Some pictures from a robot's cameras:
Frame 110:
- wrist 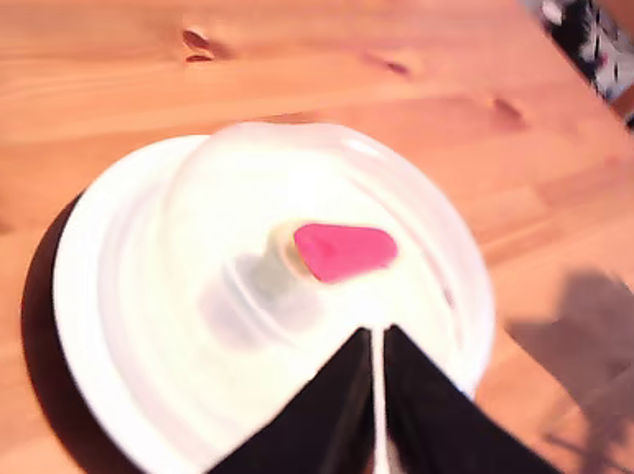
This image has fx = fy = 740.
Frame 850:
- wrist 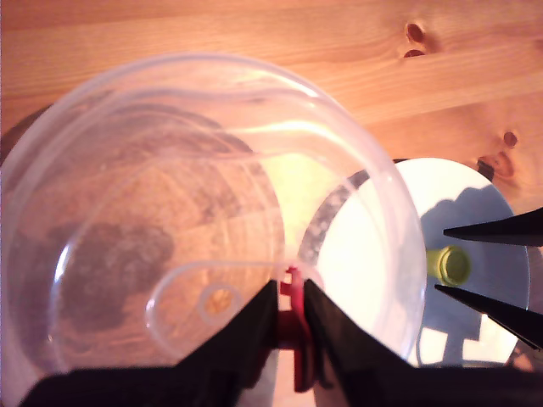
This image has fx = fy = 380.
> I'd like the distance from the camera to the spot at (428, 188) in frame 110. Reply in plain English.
About 44.6 centimeters from the camera.
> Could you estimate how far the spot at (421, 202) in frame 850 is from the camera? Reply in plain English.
30.9 centimeters, roughly.
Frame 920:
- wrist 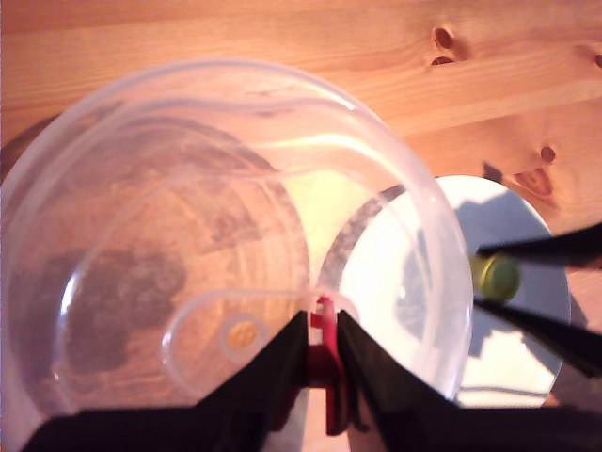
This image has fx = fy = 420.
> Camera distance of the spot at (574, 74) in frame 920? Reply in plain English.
That's 36.7 centimeters.
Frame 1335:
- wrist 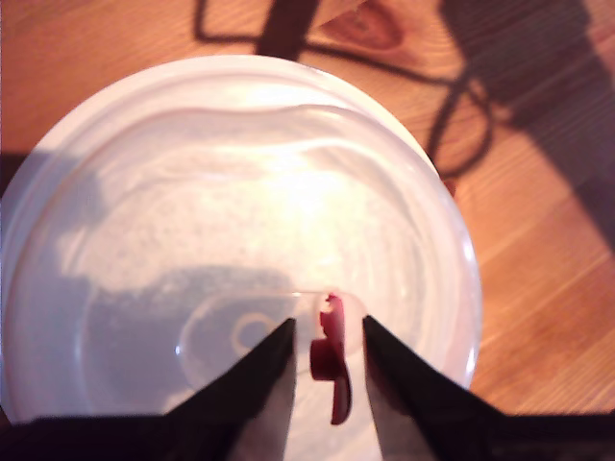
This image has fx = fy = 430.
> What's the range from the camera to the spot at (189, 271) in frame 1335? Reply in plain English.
The camera is 18.6 centimeters from the spot at (189, 271) in frame 1335.
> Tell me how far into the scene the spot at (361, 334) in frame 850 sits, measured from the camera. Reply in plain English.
Maybe 9.2 centimeters.
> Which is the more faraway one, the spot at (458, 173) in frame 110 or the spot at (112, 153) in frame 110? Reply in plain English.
Probably the spot at (458, 173) in frame 110.
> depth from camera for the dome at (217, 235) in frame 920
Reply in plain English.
I'd estimate 26.4 centimeters.
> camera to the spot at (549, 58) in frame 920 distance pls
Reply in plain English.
35.7 centimeters from the camera.
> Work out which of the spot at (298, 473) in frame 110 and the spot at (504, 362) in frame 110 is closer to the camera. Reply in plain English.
The closer one is the spot at (298, 473) in frame 110.
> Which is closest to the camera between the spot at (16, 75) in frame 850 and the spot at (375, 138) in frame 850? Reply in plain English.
The spot at (16, 75) in frame 850 is closer to the camera.
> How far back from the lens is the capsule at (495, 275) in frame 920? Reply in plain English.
Approximately 25.6 centimeters.
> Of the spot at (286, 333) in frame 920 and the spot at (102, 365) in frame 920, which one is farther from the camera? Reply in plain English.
The spot at (102, 365) in frame 920.
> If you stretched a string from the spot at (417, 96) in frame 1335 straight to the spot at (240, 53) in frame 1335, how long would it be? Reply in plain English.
Close to 8.8 centimeters.
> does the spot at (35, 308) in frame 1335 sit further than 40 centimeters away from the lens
Nope
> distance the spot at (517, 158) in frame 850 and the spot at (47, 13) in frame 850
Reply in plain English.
Straight line: 38.7 centimeters.
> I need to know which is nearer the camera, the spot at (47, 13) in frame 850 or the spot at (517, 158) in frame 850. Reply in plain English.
The spot at (47, 13) in frame 850 is nearer.
